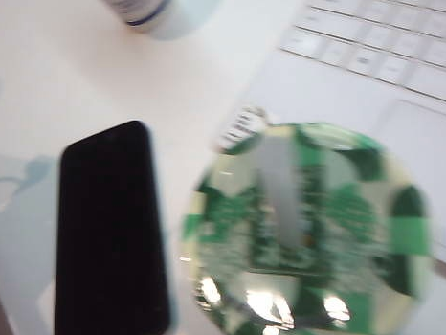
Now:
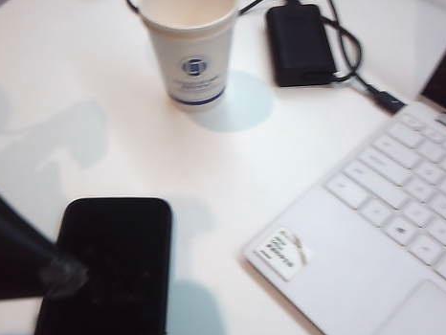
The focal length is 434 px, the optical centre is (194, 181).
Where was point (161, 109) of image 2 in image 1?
[121, 38]
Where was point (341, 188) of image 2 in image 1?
[296, 42]
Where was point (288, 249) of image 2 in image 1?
[253, 122]
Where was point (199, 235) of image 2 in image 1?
[175, 140]
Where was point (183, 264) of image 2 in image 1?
[165, 170]
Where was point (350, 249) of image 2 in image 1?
[313, 99]
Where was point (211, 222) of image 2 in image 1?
[183, 124]
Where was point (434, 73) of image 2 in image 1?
out of view
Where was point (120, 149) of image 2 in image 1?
[94, 91]
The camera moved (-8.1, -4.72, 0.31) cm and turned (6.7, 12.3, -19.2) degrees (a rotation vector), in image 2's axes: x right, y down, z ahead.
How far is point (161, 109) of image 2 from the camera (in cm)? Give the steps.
Match in image 1: (121, 38)
Lens distortion: small
Without the rotation = (121, 38) rotated by (-6.7, -12.3, 19.2) degrees = (71, 55)
Parallax in x = 71 - 161 = -90 px
Pixels from centre = 71 - 194 = -123 px
Depth = (focal length * move right - pixels from centre * move ahead) / parallax = (434 * (-8.1) - (-123) * 0.31) / (-90) = (-3515.4 - (-38.13)) / (-90) = -3477.27 / (-90) = 38.6 cm
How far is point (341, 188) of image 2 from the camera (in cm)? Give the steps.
Match in image 1: (296, 42)
Lens distortion: small
Without the rotation = (296, 42) rotated by (-6.7, -12.3, 19.2) degrees = (230, 123)
Parallax in x = 230 - 341 = -111 px
Pixels from centre = 230 - 194 = 36 px
Depth = (focal length * move right - pixels from centre * move ahead) / parallax = (434 * (-8.1) - 36 * 0.31) / (-111) = (-3515.4 - 11.16) / (-111) = -3526.56 / (-111) = 31.8 cm
